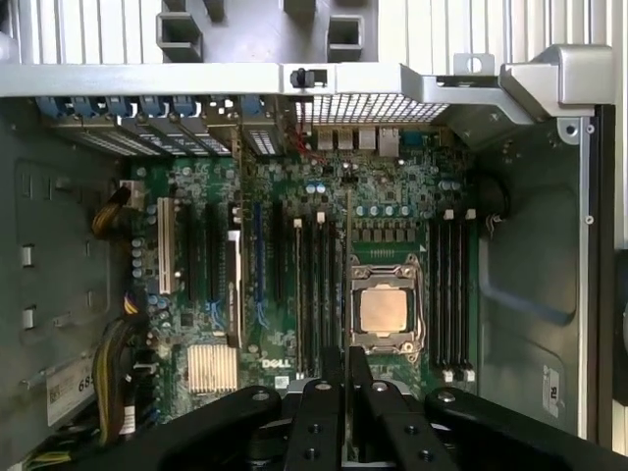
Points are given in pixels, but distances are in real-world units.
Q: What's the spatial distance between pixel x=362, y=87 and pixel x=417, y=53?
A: 0.211 meters
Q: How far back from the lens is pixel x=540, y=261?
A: 0.267 meters
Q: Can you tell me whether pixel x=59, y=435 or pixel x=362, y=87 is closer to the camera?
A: pixel x=362, y=87
